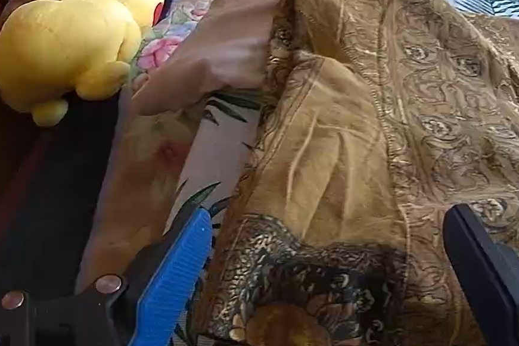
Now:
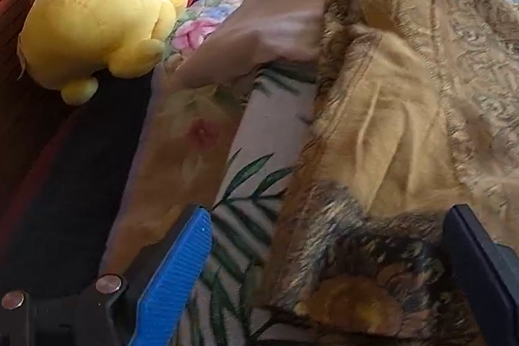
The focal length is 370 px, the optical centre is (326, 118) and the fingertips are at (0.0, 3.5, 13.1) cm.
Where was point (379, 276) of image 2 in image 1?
[309, 305]
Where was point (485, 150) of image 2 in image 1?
[427, 174]
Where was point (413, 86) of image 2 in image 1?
[352, 112]
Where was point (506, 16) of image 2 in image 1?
[458, 31]
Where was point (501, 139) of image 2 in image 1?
[445, 161]
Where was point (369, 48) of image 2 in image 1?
[310, 75]
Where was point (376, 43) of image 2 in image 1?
[316, 69]
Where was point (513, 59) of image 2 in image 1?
[464, 75]
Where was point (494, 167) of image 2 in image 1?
[435, 191]
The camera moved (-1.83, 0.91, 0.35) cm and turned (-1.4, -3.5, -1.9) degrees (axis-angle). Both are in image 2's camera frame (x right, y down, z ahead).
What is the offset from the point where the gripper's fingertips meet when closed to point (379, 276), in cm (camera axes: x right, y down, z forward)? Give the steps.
Match in image 1: (309, 305)
Lens distortion: too large to triangulate
Estimated depth ≈ 11.6 cm
Right of the camera ≈ 1.8 cm
Down from the camera ≈ 5.4 cm
From the fingertips = (right, down, depth) - fingertips = (1.8, 5.4, 11.6) - (0.0, 3.5, 13.1) = (1.8, 1.9, -1.5) cm
Between the fingers? maybe
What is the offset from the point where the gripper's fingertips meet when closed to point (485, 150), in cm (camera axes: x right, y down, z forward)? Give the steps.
Match in image 1: (427, 174)
Lens distortion: too large to triangulate
Estimated depth ≈ 16.2 cm
Right of the camera ≈ 7.5 cm
Down from the camera ≈ 1.6 cm
From the fingertips = (right, down, depth) - fingertips = (7.5, 1.6, 16.2) - (0.0, 3.5, 13.1) = (7.5, -1.9, 3.1) cm
Between the fingers? no
